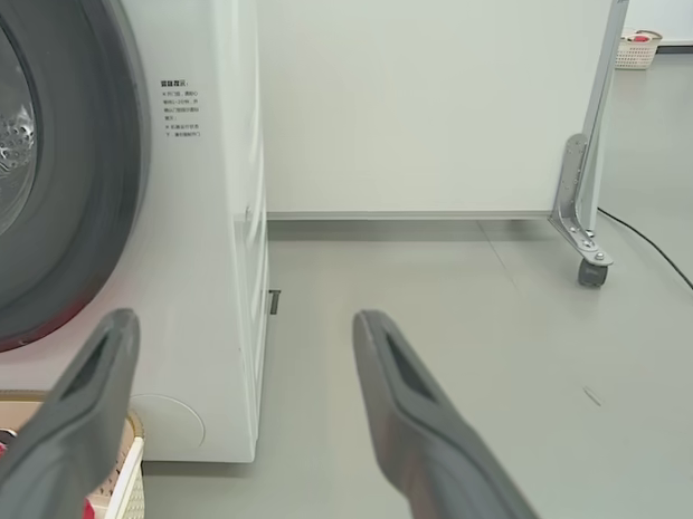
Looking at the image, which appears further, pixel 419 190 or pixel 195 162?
pixel 419 190

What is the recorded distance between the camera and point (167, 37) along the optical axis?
16.06 inches

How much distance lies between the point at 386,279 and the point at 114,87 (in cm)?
78.1

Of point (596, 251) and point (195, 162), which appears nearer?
point (195, 162)

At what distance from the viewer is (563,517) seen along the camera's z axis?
630mm

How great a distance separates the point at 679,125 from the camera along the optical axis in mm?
2060

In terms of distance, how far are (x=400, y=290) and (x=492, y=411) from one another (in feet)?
1.104

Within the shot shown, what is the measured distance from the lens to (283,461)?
673 millimetres

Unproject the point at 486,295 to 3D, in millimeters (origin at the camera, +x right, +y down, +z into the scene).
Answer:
(244, 67, 1058)

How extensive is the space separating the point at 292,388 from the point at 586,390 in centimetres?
40.8

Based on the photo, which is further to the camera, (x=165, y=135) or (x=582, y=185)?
(x=582, y=185)

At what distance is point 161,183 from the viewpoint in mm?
451

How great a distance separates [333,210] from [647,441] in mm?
675

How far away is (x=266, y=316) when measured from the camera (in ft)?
3.158

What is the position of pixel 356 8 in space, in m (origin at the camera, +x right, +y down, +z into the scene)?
(0.009, -0.424, 0.994)

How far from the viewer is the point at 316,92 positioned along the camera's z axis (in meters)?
1.056

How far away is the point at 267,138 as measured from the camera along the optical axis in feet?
3.572

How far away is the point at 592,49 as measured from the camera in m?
1.058

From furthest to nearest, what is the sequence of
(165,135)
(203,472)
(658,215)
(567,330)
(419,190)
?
1. (658,215)
2. (419,190)
3. (567,330)
4. (203,472)
5. (165,135)

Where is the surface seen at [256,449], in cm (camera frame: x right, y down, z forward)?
(-10.7, 23.0, 63.8)

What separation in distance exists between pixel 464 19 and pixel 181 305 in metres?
0.758

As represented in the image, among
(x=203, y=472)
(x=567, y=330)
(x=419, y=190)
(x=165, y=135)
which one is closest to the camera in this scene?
(x=165, y=135)

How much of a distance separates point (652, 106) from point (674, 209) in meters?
1.084
